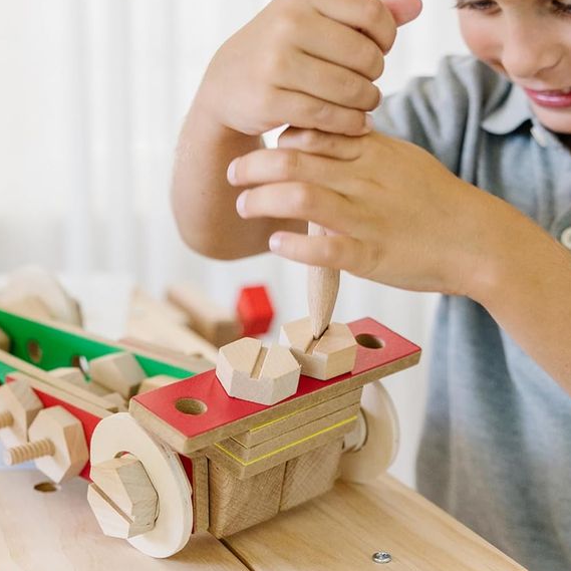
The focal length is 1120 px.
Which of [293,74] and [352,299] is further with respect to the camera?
[352,299]

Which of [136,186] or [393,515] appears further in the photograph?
[136,186]

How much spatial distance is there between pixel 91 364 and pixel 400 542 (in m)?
0.21

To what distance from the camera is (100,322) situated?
3.18 feet

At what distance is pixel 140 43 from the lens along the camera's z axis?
1.66 metres

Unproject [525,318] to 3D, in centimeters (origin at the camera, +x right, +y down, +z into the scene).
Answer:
(13, 2, 60)

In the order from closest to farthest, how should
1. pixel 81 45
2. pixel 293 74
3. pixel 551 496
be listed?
pixel 293 74 → pixel 551 496 → pixel 81 45

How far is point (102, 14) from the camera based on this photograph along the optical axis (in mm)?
1625

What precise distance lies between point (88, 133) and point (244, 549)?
117 cm

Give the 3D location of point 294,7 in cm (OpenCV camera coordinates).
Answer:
(0, -14, 58)

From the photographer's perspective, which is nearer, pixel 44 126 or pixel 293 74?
pixel 293 74

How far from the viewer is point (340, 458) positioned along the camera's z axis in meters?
0.63

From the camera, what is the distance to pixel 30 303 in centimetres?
83

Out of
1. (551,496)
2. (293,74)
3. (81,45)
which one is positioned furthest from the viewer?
(81,45)

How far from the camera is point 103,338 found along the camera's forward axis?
0.70m

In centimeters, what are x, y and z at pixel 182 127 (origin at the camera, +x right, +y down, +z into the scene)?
(-7, -11, 78)

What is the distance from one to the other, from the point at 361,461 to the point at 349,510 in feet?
0.10

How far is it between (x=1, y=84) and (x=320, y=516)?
3.87 feet

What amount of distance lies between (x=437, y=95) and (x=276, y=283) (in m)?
0.93

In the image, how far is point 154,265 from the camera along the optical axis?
1.74 m

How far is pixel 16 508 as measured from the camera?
591mm

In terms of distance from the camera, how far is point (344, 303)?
1833 millimetres

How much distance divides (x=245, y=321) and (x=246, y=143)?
41cm
